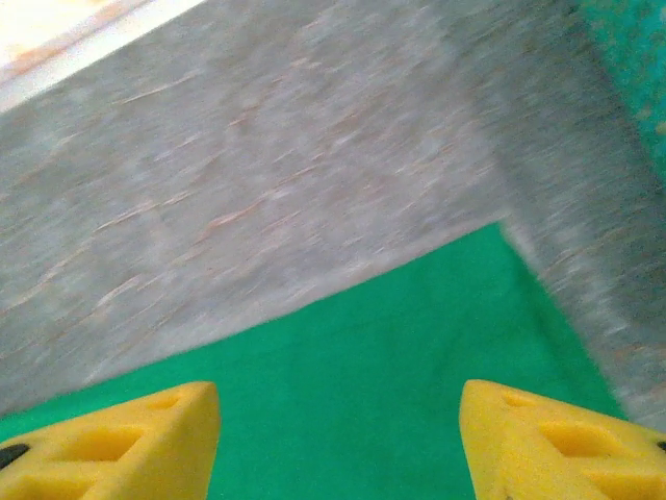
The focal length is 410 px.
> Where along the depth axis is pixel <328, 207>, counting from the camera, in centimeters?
21 cm
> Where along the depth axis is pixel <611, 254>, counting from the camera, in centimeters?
17 cm
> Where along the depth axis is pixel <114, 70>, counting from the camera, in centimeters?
26 cm
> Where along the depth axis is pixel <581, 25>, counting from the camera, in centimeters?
19 cm
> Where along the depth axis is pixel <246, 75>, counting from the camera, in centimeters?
23 cm
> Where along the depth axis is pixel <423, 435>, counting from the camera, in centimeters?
18 cm
